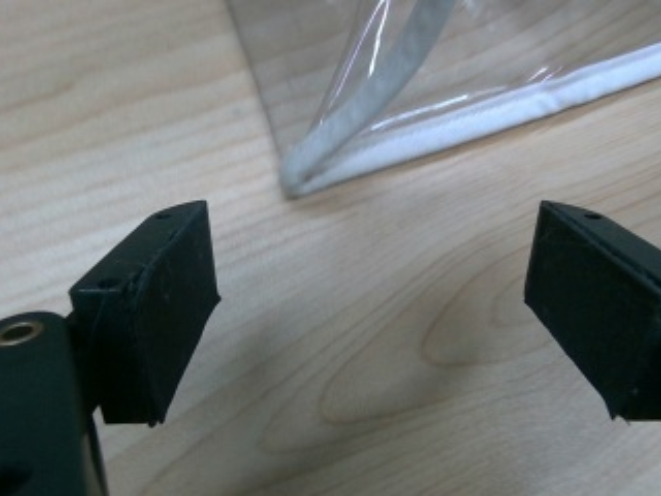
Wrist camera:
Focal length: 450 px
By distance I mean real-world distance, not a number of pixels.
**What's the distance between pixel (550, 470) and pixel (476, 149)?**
About 3.7 inches apart.

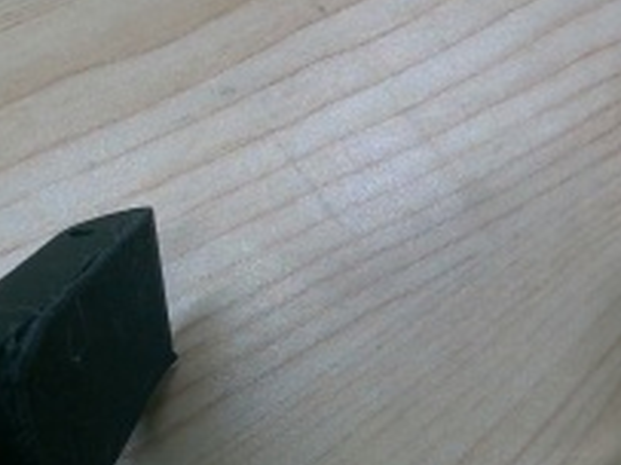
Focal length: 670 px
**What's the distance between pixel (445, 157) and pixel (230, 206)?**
About 1.5 inches apart.

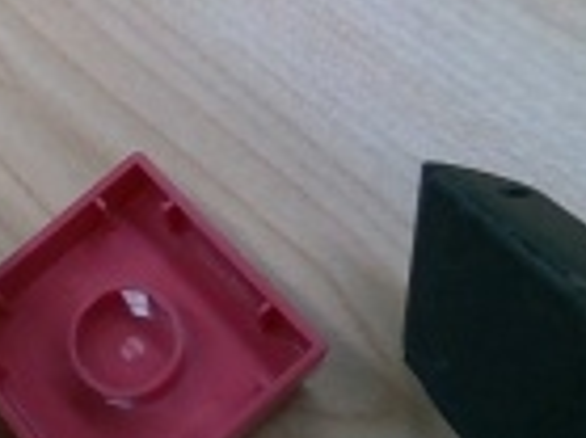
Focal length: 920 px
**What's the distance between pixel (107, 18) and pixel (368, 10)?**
About 1.4 inches apart.

